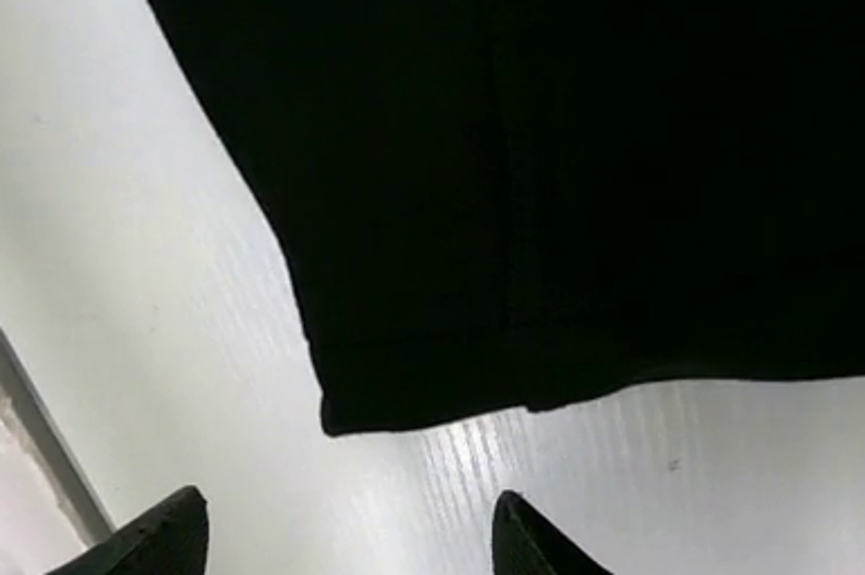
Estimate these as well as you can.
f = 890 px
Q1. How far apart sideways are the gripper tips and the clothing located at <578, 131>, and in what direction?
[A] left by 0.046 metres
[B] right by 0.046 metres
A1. [B] right by 0.046 metres

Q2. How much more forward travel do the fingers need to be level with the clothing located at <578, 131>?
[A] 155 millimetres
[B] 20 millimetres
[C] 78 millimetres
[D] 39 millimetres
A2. [C] 78 millimetres

